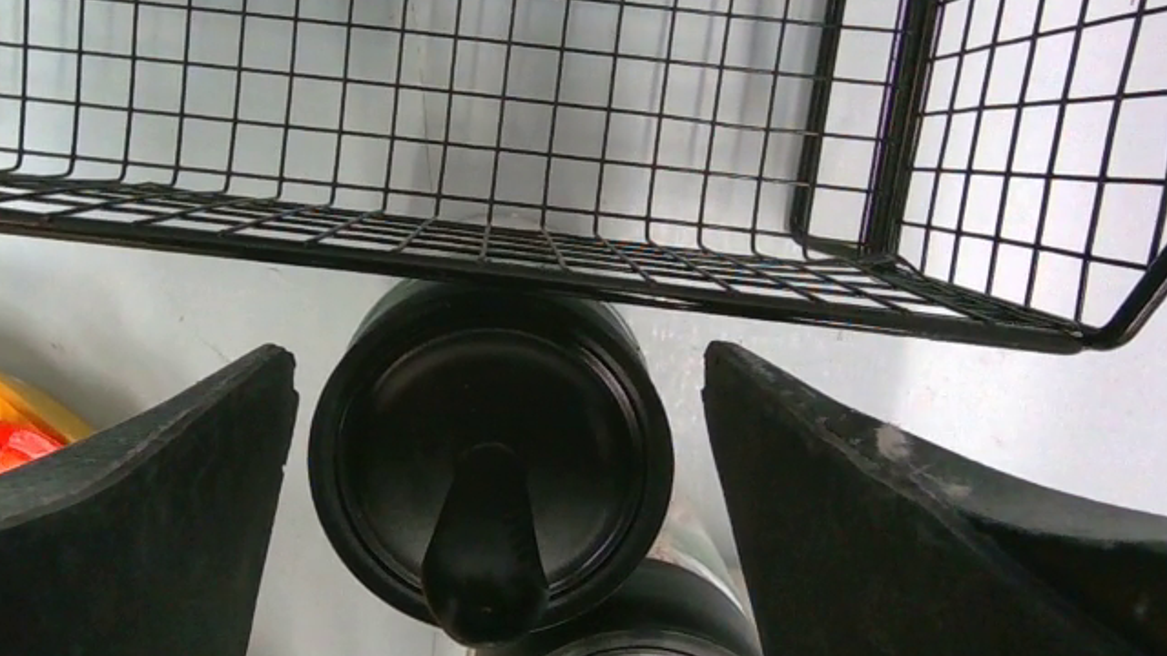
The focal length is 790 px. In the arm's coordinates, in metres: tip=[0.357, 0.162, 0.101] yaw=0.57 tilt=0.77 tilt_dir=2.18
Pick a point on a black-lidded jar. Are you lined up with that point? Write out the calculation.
Black-lidded jar: pixel (491, 440)
Going straight down, the gripper lands at: (497, 361)
Offset right in the image ≈ 0.000 m
Offset up in the image ≈ -0.007 m
Image right, in the arm's axes = (cos(yaw), sin(yaw)) = (cos(0.57), sin(0.57)) = (0.842, 0.540)
Image up, in the arm's axes = (-sin(yaw), cos(yaw)) = (-0.540, 0.842)
Move = offset right × image right + offset up × image up = 0.000 × (0.842, 0.540) + (-0.007) × (-0.540, 0.842) = (0.004, -0.006) m
Target = tip + move = (0.357, 0.162) + (0.004, -0.006) = (0.361, 0.156) m
Length of the move = √(0.004² + (-0.006)²) = 0.007 m
Lined up (within 0.02 m)? 0.007 < 0.02, so yes
